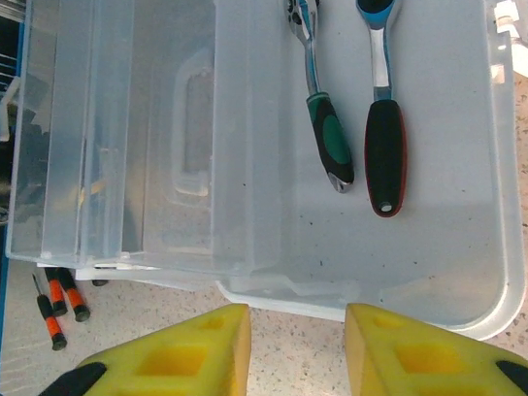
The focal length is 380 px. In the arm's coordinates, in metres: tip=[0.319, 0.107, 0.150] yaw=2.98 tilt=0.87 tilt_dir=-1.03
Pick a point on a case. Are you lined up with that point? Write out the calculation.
Case: at (445, 237)
Where the gripper would land if lowered vertically: (456, 279)
Error right in the picture ~ -0.004 m
Error up in the picture ~ 0.022 m
Picture right, in the arm's axes = (cos(yaw), sin(yaw)) = (cos(2.98), sin(2.98)) = (-0.987, 0.161)
Picture up, in the arm's axes = (-sin(yaw), cos(yaw)) = (-0.161, -0.987)
Move = error right * picture right + error up * picture up = -0.004 * (-0.987, 0.161) + 0.022 * (-0.161, -0.987) = (0.000, -0.022) m
New position = tip + move = (0.319, 0.107) + (0.000, -0.022) = (0.319, 0.085) m
Length of the move = sqrt(0.000**2 + (-0.022)**2) = 0.022 m
Lined up (within 0.02 m)? 0.022 >= 0.02, so no
